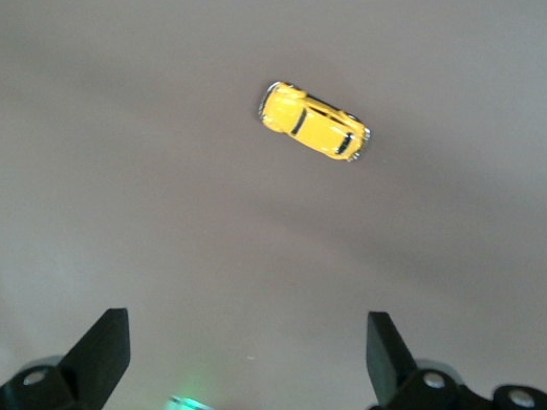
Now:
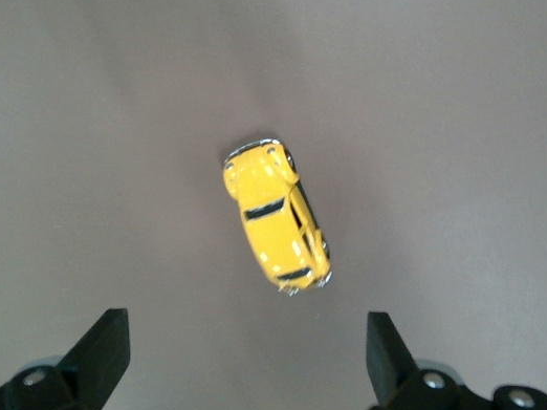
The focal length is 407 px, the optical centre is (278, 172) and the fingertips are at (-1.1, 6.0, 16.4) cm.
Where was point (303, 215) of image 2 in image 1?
[323, 108]
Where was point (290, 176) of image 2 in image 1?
[300, 94]
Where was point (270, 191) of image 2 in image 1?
[295, 110]
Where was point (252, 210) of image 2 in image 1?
[292, 129]
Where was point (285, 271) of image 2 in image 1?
[337, 145]
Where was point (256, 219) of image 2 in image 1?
[299, 130]
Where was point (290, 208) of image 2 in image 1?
[312, 110]
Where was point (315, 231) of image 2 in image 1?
[338, 112]
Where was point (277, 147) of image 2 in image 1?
[280, 85]
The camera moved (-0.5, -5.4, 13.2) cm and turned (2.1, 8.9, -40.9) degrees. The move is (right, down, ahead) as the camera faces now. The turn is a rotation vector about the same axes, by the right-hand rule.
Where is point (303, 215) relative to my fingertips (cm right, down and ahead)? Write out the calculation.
In image 1: (323, 108)
Lens distortion: small
Corrected for the turn = (323, 108) rotated by (-2.1, -8.9, 40.9) degrees = (290, 146)
Parallax in y = 146 - 215 = -69 px
Pixels from centre = 146 - 172 = -26 px
Depth = (focal length · move down - pixels from centre · move ahead) / parallax = (407 · (-5.4) - (-26) · 13.2) / (-69) = (-2197.8 - (-343.2)) / (-69) = -1854.6 / (-69) = 26.9 cm
Right of the camera = (x - centre x) · depth / focal length = (303 - 278) · 26.9 / 407 = 1.7 cm
Down from the camera = (y - centre y) · depth / focal length = (215 - 172) · 26.9 / 407 = 2.8 cm
From the fingertips = (right, down, depth) - fingertips = (1.7, 2.8, 26.9) - (-1.1, 6.0, 16.4) = (2.8, -3.2, 10.5) cm
Would closing now pinch that exact spot? no
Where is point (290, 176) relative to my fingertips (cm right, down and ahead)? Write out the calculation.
In image 1: (300, 94)
Lens distortion: small
Corrected for the turn = (300, 94) rotated by (-2.1, -8.9, 40.9) degrees = (282, 120)
Parallax in y = 120 - 176 = -56 px
Pixels from centre = 120 - 172 = -52 px
Depth = (focal length · move down - pixels from centre · move ahead) / parallax = (407 · (-5.4) - (-52) · 13.2) / (-56) = (-2197.8 - (-686.4)) / (-56) = -1511.4 / (-56) = 27.0 cm
Right of the camera = (x - centre x) · depth / focal length = (290 - 278) · 27.0 / 407 = 0.8 cm
Down from the camera = (y - centre y) · depth / focal length = (176 - 172) · 27.0 / 407 = 0.3 cm
From the fingertips = (right, down, depth) - fingertips = (0.8, 0.3, 27.0) - (-1.1, 6.0, 16.4) = (1.9, -5.7, 10.6) cm
Would closing now pinch that exact spot? no
